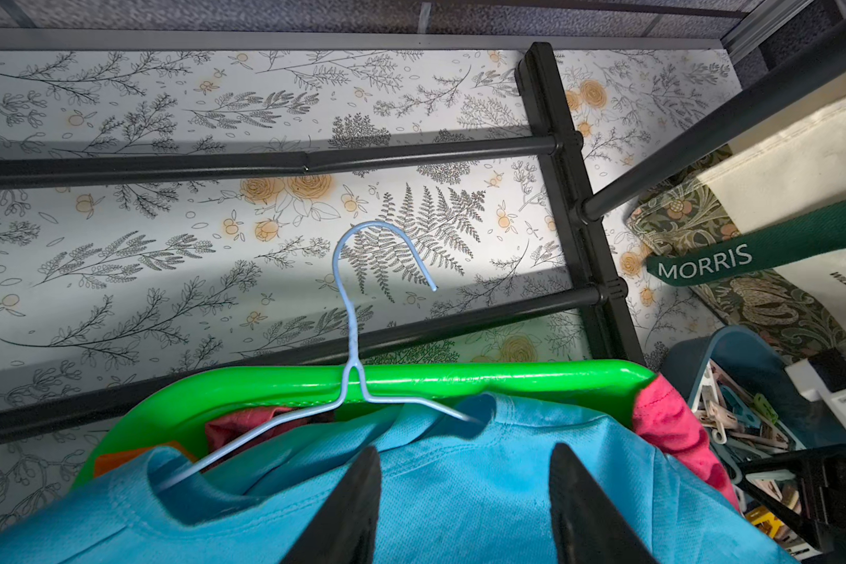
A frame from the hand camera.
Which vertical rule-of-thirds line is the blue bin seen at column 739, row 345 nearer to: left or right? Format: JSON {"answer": "right"}
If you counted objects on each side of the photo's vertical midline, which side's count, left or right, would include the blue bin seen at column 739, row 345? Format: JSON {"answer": "right"}
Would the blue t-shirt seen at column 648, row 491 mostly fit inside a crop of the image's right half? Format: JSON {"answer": "yes"}
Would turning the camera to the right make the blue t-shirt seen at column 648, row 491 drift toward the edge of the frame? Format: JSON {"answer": "no"}
